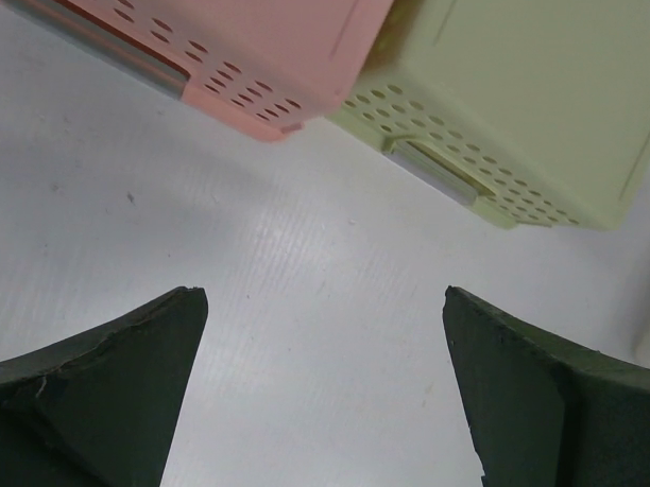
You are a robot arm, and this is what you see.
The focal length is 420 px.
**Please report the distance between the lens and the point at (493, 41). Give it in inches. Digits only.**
7.7

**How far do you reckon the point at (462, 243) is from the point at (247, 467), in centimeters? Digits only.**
22.6

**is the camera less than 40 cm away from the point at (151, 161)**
yes

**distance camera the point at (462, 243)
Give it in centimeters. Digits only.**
32.3

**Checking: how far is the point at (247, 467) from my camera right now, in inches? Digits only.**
11.2

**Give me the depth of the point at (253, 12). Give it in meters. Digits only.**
0.150

